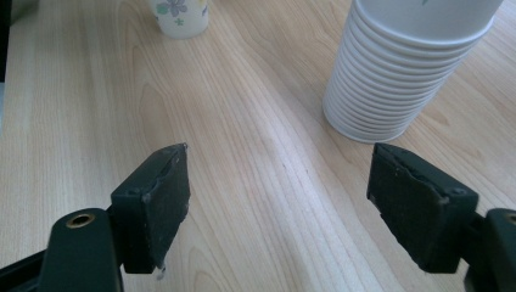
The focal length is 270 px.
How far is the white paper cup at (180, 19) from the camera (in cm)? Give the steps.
Actual span ≈ 5.0 cm
Endpoints: (157, 19), (207, 19)
Span in pixels = 207 - 157 = 50 px
Depth = focal length * actual span / span in pixels = 270 * 5.0 / 50 = 27.0 cm
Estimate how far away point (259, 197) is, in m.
0.190
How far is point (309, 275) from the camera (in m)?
0.164
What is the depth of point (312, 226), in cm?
17.9
